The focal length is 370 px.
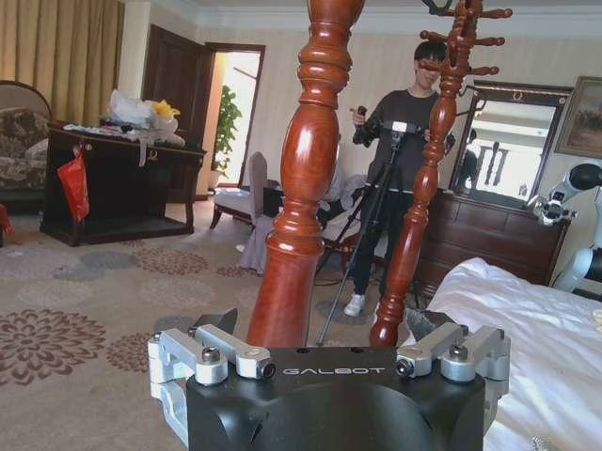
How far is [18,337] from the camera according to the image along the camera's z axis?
1.518 metres

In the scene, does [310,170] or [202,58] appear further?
[202,58]

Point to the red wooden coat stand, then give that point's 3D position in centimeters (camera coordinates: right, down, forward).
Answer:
[303,188], at (0.1, -5.9, 52.0)

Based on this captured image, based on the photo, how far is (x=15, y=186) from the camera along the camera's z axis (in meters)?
2.815

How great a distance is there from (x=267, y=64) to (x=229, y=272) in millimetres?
2750

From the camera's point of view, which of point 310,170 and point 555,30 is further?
point 555,30

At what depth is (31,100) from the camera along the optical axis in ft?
11.552

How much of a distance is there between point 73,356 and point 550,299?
6.049 ft

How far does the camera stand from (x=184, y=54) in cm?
449.3

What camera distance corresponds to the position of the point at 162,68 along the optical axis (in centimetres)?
429.5

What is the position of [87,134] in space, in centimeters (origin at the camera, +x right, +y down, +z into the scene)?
(-146.5, -65.5, 250.8)

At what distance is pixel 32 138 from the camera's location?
338.4 centimetres

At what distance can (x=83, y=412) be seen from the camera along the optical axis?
120.7 centimetres

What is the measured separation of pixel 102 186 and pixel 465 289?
2.893 m

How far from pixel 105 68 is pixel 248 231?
2826 mm

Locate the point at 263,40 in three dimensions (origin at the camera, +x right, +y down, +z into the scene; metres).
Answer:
(-0.455, -2.225, 4.313)

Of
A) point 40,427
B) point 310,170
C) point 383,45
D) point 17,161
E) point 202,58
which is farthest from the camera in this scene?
point 202,58

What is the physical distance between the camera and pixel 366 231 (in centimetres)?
227.8
